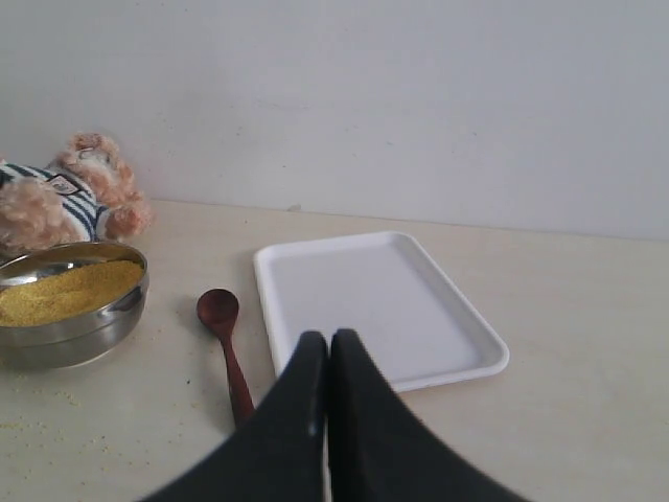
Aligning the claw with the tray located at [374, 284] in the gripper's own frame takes 51 millimetres right and 180 millimetres down.
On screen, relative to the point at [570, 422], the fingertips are higher.
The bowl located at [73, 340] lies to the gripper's left.
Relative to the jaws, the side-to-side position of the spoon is 108 millimetres left.
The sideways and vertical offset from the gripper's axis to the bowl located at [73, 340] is 198 millimetres left and 151 millimetres down.
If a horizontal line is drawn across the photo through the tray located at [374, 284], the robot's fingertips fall below it.
